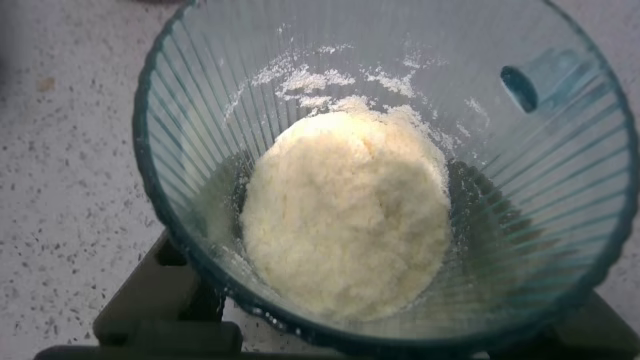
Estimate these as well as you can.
Query: How far apart, point to point, are the point at (132, 49) and the point at (76, 152)?
(a) 0.040m (b) 0.081m
Result: (b) 0.081m
Query: The point at (64, 130) is how far from the point at (47, 67)?
(a) 0.035m (b) 0.013m (c) 0.056m (d) 0.021m
Result: (c) 0.056m
Query: Please give distance of the point at (32, 54) from the point at (57, 52).
(a) 0.028m (b) 0.049m (c) 0.015m (d) 0.088m
Result: (c) 0.015m
Query: Which is nearest the camera out of the point at (138, 212) and the point at (47, 67)?
(a) the point at (47, 67) (b) the point at (138, 212)
Result: (b) the point at (138, 212)
